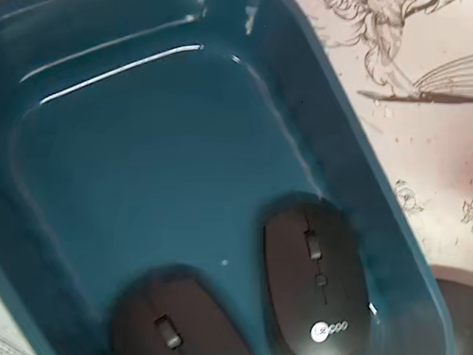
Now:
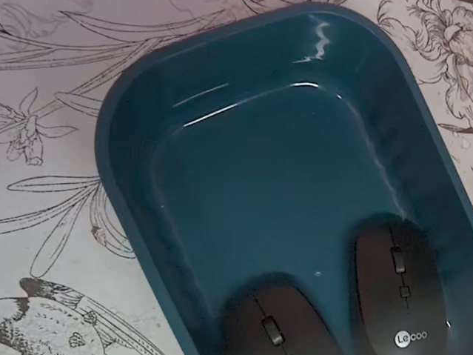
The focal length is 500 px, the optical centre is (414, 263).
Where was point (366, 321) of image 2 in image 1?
[278, 314]
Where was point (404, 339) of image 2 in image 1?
[322, 331]
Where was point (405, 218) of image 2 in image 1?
[322, 197]
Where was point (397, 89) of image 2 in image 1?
[300, 52]
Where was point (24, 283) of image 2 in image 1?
out of view
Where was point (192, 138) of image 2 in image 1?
[60, 112]
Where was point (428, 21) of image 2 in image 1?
out of view
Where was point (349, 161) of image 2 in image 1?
[254, 135]
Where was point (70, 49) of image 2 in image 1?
out of view
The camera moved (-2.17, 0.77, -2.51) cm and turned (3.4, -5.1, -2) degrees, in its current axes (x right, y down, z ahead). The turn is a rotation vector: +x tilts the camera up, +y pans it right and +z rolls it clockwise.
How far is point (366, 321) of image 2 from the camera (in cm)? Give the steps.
In image 1: (278, 314)
Lens distortion: small
Corrected for the turn = (278, 314) rotated by (-3.4, 5.1, 2) degrees = (322, 339)
Shift in x = 322 − 366 = -44 px
Pixels from centre = 322 − 414 = -92 px
Depth = (focal length × move right − pixels from centre × move ahead) ÷ shift = (500 × (-2.17) − (-92) × (-2.51)) ÷ (-44) = (-1085 − 230.92) ÷ (-44) = -1315.92 ÷ (-44) = 29.9 cm
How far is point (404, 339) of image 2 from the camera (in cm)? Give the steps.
In image 1: (322, 331)
Lens distortion: small, but non-square pixels can throw off triangulation
Estimated depth ≈ 30.0 cm
